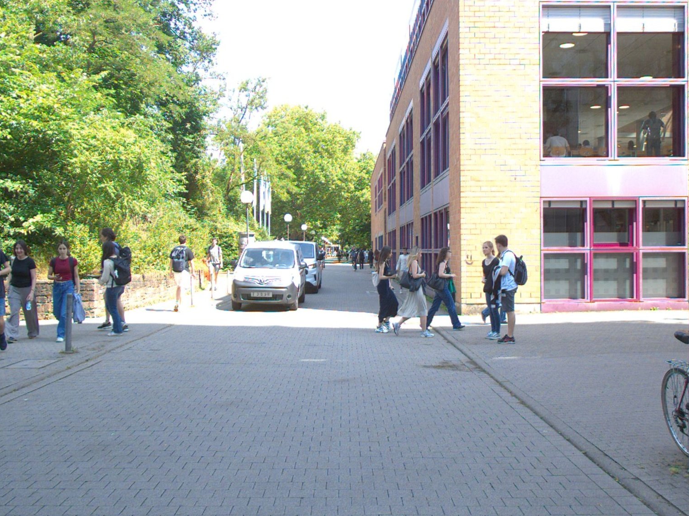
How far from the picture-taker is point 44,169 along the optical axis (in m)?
17.8

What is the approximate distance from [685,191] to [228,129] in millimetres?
35827

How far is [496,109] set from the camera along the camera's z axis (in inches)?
712

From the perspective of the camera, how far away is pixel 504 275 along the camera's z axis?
495 inches

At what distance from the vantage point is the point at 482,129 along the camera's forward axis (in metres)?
18.1

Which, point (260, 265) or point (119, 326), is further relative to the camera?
point (260, 265)

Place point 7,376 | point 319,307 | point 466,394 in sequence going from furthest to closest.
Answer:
point 319,307
point 7,376
point 466,394

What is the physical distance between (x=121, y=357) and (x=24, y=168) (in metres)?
9.91

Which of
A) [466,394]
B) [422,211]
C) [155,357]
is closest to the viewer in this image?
[466,394]

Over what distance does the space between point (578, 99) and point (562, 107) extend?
3.26 ft

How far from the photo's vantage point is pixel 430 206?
2495 cm

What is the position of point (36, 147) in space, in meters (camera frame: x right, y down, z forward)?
(-7.65, -2.63, 18.64)

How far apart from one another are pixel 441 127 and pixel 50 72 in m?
10.8

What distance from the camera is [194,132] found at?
4200cm

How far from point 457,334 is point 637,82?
8.68 meters

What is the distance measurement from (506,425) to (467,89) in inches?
500

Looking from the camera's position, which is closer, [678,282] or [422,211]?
[678,282]

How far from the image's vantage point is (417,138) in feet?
94.7

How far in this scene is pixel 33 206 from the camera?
17.3m

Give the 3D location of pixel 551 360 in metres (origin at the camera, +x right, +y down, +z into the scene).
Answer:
(2.98, 1.40, 10.46)

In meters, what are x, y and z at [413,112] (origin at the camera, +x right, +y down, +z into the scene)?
(2.89, -5.77, 30.49)

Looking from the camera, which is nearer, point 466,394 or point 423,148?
point 466,394

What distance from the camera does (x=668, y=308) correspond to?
18078 millimetres
